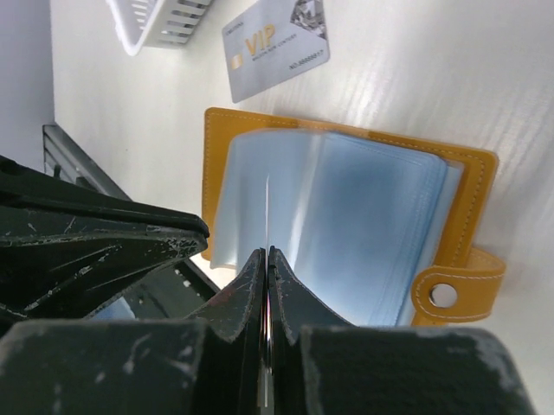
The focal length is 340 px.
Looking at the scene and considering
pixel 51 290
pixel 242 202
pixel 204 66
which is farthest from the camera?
pixel 204 66

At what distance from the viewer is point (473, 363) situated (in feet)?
0.10

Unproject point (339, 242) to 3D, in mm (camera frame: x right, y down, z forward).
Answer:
(32, 16, 171)

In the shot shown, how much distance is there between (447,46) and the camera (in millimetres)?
141

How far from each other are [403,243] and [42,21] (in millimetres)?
676

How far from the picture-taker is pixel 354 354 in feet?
0.10

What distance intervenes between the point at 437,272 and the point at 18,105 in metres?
0.72

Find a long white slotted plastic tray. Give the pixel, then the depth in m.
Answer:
(160,22), 0.232 m

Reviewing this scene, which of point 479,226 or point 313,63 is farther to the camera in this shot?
point 313,63

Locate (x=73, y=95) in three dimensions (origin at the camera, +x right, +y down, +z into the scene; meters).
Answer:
(-0.294, -0.166, 0.484)

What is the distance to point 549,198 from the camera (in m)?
0.12

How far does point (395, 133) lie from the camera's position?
163 millimetres

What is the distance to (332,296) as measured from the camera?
0.575ft

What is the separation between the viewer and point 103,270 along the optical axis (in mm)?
151

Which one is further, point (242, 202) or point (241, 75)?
point (241, 75)

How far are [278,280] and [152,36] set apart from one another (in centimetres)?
22.0

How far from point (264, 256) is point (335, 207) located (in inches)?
2.12

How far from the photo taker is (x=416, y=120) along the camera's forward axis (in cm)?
15.5

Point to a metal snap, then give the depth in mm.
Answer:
[448,292], 123 mm
